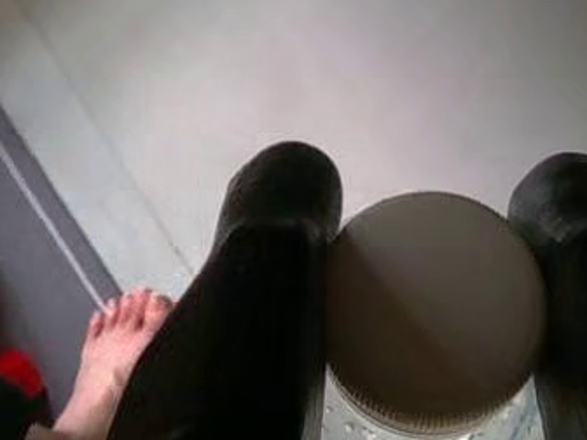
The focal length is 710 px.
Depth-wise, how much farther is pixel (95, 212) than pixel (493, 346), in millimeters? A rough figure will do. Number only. 708
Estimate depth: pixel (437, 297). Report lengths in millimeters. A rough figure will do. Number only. 80
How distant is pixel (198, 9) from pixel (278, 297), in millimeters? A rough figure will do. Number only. 691
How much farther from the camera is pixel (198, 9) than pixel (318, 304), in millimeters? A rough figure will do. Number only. 640
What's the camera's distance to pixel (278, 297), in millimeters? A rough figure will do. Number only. 68
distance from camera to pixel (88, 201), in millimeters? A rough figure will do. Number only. 786
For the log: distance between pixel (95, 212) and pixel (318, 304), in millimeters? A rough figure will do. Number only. 741
